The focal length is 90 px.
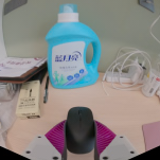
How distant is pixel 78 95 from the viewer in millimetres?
307

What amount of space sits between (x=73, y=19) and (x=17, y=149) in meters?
0.373

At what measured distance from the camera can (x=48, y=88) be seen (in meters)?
0.331

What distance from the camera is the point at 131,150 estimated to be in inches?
2.27

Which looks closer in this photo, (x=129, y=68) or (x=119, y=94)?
(x=119, y=94)

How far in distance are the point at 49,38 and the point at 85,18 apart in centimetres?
17.1

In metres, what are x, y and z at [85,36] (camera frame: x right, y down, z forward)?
(0.014, -0.120, 0.235)

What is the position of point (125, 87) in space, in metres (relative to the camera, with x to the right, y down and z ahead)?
(0.185, 0.027, 0.344)

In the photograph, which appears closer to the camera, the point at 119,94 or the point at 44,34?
the point at 119,94

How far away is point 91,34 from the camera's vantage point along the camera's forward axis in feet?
0.798

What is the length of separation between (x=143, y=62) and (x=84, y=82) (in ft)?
0.906

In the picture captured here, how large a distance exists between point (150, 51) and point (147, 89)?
0.189 m

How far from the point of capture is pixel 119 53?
1.178ft

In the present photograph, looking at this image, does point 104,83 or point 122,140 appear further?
point 104,83

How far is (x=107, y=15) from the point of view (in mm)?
272

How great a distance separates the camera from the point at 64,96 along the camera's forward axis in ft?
0.987

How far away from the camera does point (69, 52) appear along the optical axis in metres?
0.251
